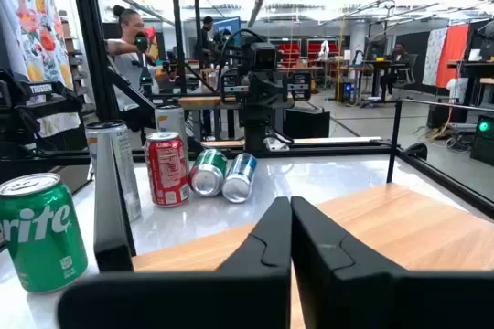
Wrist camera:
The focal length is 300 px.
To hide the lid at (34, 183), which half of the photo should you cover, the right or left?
left
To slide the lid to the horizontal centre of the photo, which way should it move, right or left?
right
